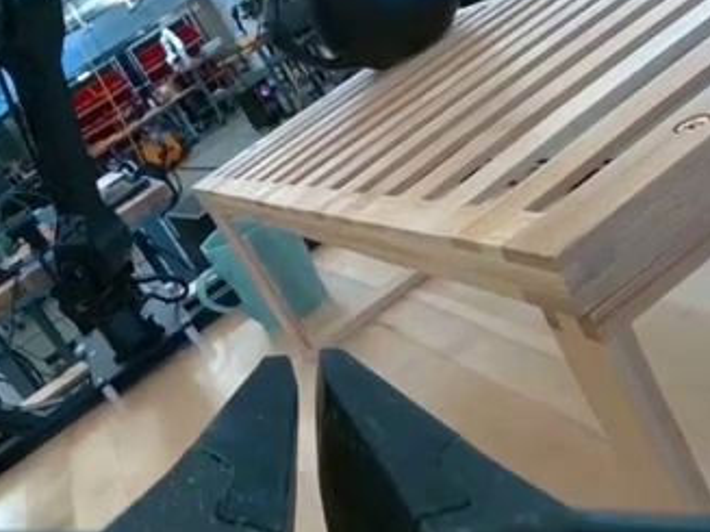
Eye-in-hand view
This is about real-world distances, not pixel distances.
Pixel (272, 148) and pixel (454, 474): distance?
roughly 437 millimetres
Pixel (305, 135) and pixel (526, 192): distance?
roughly 271 millimetres
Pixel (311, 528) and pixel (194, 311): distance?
roughly 407 millimetres
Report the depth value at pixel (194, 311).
roughly 753 millimetres
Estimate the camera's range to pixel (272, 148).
roughly 488 millimetres
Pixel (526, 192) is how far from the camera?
roughly 208 millimetres
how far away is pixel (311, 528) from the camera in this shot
roughly 388 millimetres
